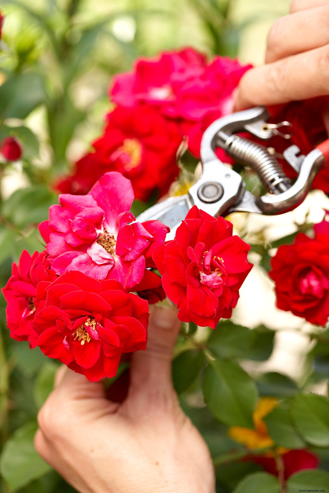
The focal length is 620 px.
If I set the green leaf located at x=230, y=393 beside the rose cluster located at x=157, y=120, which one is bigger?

the rose cluster

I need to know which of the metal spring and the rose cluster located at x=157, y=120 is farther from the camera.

the rose cluster

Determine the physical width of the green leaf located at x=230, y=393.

about 32 mm

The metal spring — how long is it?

about 43 mm

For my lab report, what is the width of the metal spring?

about 12 mm

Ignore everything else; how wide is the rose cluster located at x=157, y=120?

about 92 mm

